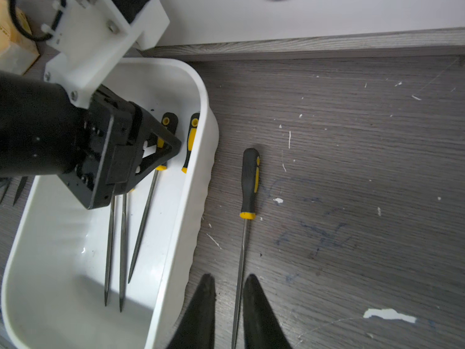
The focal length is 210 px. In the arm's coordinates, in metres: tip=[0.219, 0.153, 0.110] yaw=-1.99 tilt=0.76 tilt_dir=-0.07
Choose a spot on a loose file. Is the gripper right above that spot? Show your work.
Loose file: pixel (248, 183)
Going straight down, the gripper lands at: (267, 253)
Error right in the picture ~ -0.012 m
Error up in the picture ~ 0.057 m
Picture right, in the arm's axes = (cos(yaw), sin(yaw)) = (cos(-1.99), sin(-1.99)) = (-0.407, -0.913)
Picture up, in the arm's axes = (-sin(yaw), cos(yaw)) = (0.913, -0.407)
Move = error right * picture right + error up * picture up = -0.012 * (-0.407, -0.913) + 0.057 * (0.913, -0.407) = (0.057, -0.012) m
Goal = tip + move = (0.219, 0.153) + (0.057, -0.012) = (0.276, 0.141) m
Distance to move = sqrt(0.057**2 + (-0.012)**2) = 0.058 m
Lined up (within 0.02 m)? 0.058 >= 0.02, so no
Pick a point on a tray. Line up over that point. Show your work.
Tray: pixel (53, 251)
Going straight down, the gripper lands at: (267, 253)
Error right in the picture ~ -0.213 m
Error up in the picture ~ -0.004 m
Picture right, in the arm's axes = (cos(yaw), sin(yaw)) = (cos(-1.99), sin(-1.99)) = (-0.407, -0.913)
Picture up, in the arm's axes = (-sin(yaw), cos(yaw)) = (0.913, -0.407)
Move = error right * picture right + error up * picture up = -0.213 * (-0.407, -0.913) + (-0.004) * (0.913, -0.407) = (0.083, 0.196) m
Goal = tip + move = (0.219, 0.153) + (0.083, 0.196) = (0.302, 0.349) m
Distance to move = sqrt(0.083**2 + 0.196**2) = 0.213 m
Already lined up (within 0.02 m)? 0.213 >= 0.02, so no
